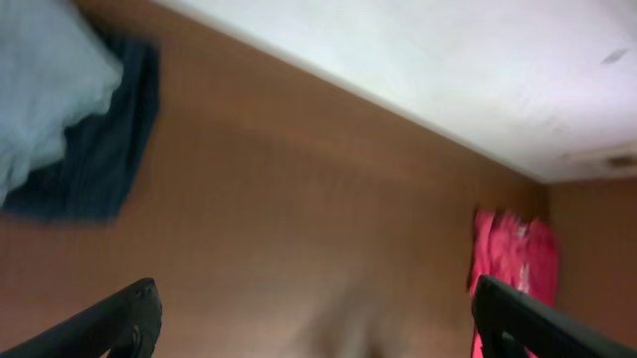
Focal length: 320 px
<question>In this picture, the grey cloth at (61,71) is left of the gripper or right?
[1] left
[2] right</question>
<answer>[1]</answer>
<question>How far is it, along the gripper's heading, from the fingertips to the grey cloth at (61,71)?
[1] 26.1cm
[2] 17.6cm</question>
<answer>[1]</answer>
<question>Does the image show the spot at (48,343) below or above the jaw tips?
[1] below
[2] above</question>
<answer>[1]</answer>
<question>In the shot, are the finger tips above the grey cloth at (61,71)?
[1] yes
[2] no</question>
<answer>[2]</answer>
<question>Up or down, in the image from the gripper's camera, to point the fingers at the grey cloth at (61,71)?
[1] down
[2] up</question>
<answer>[2]</answer>
